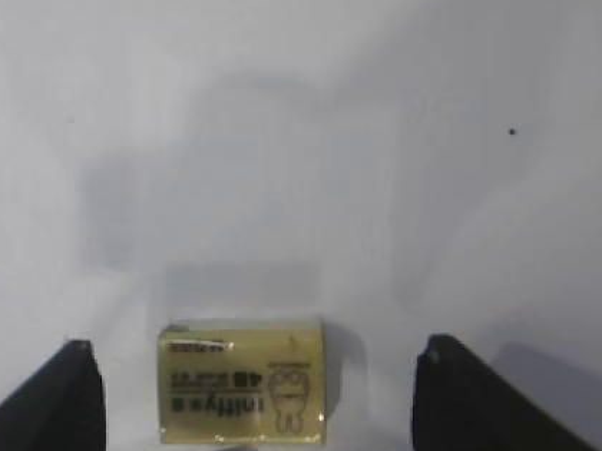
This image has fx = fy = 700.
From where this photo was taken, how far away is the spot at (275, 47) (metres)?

Roughly 0.140 m from the viewpoint.

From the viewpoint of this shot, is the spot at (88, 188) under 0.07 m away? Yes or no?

no

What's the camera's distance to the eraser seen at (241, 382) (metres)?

I'd estimate 0.133 m.

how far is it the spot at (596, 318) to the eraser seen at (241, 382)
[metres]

0.069 m or so.

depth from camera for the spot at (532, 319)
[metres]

I'd say 0.141 m.

